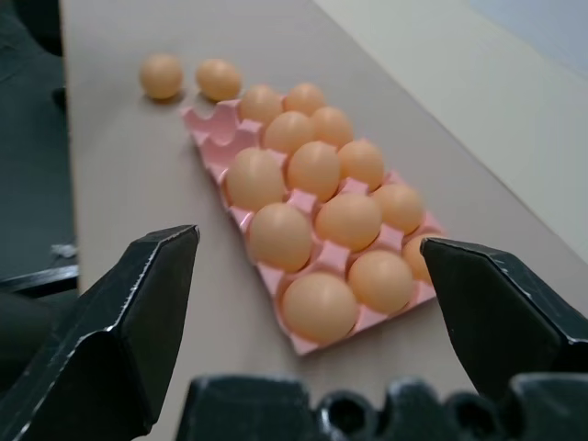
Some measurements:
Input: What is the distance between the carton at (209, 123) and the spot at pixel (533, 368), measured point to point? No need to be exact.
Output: 30 centimeters.
